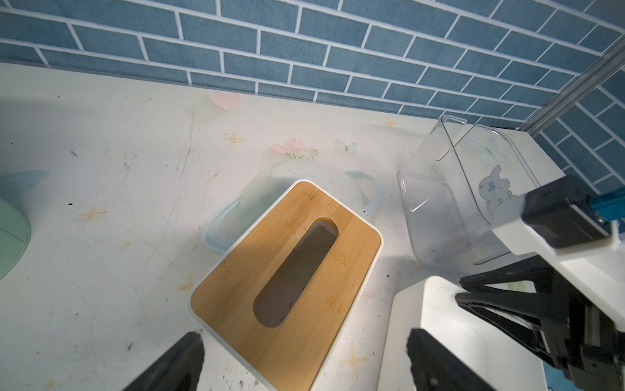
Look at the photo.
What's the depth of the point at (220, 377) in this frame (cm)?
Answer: 19.5 centimeters
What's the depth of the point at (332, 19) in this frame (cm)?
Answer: 36.1 centimeters
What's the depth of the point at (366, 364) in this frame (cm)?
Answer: 22.5 centimeters
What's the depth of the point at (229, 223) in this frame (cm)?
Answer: 27.1 centimeters
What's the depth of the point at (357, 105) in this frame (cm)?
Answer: 49.7 centimeters
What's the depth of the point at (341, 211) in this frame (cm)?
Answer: 24.5 centimeters
